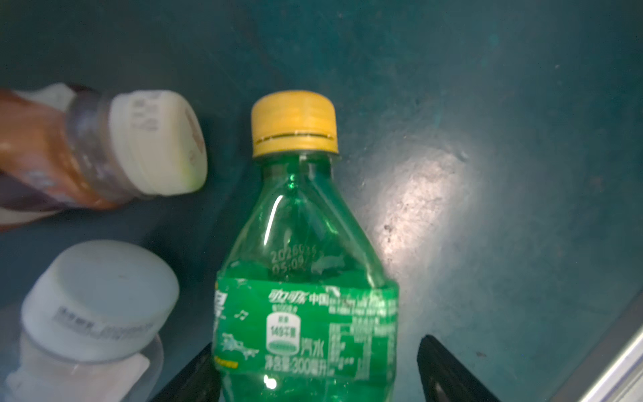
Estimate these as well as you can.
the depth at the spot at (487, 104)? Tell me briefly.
100 mm from the camera.
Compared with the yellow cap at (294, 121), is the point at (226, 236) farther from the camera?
Yes
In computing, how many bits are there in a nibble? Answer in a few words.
Four bits
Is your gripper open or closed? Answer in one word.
Open
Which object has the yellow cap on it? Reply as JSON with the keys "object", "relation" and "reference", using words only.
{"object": "yellow cap", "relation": "on", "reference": "green bottle"}
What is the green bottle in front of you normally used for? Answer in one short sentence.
It is used to hold a drink.
